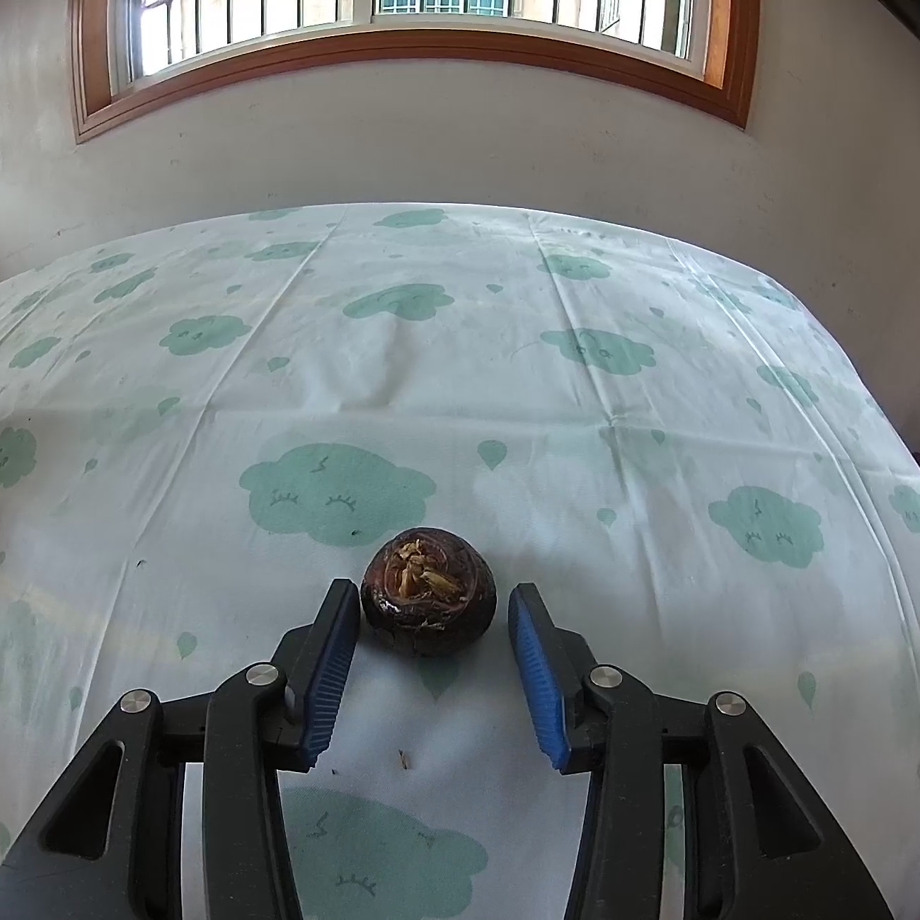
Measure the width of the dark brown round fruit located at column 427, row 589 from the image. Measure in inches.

about 1.4 in

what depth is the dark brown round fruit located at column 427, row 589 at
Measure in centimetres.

about 10.7 cm

